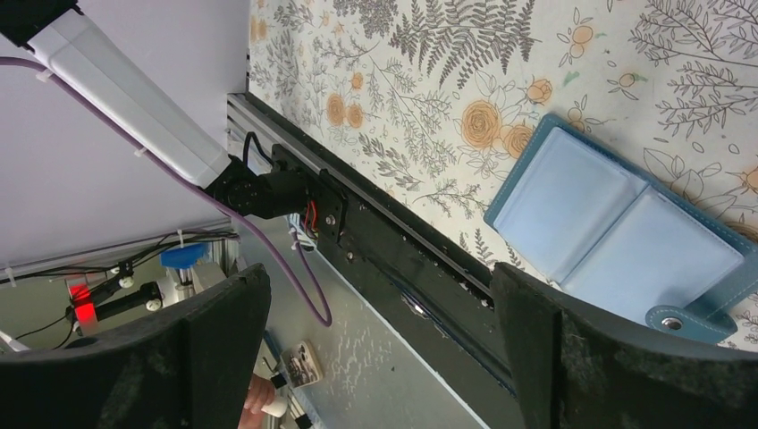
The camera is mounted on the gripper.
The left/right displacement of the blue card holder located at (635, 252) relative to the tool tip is 159 mm right.
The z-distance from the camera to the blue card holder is 240 mm.
